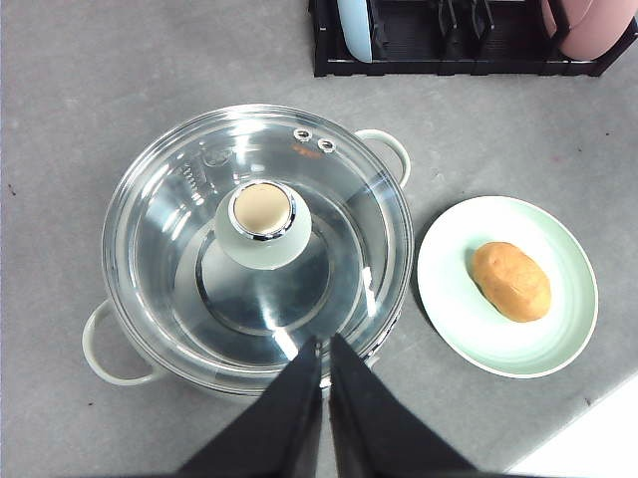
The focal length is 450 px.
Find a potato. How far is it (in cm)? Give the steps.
Position in the image: (508, 276)
Opposite edges: (491, 302), (532, 260)
Size in pixels = sqrt((532 - 491)**2 + (302 - 260)**2) = 59 px
Physical size ~ 6.2 cm
Distance = focal length * physical size / size in pixels = 450 * 6.2 / 59 = 47.3 cm
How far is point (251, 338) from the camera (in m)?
0.428
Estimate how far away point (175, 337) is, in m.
0.347
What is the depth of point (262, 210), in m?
0.310
